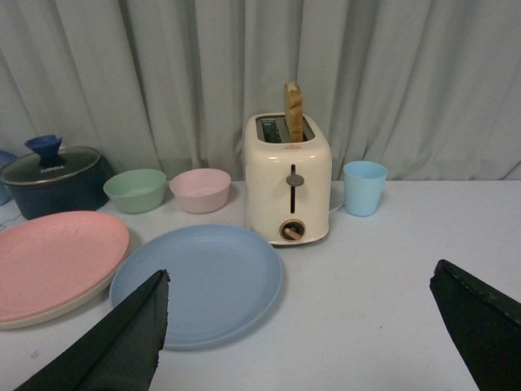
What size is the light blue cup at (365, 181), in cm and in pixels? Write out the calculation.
True size ≈ 10.5 cm
Edges: (365, 160), (365, 216)
Size in pixels = 216 - 160 = 56 px
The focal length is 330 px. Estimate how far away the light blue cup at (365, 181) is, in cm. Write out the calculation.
Distance = focal length · true size / size in pixels = 330 · 10.5 / 56 = 61.9 cm
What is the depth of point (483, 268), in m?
0.474
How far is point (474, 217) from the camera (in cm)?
58.8
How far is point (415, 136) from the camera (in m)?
0.633
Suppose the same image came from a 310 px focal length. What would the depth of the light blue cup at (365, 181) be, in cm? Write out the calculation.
Distance = focal length · true size / size in pixels = 310 · 10.5 / 56 = 58.1 cm
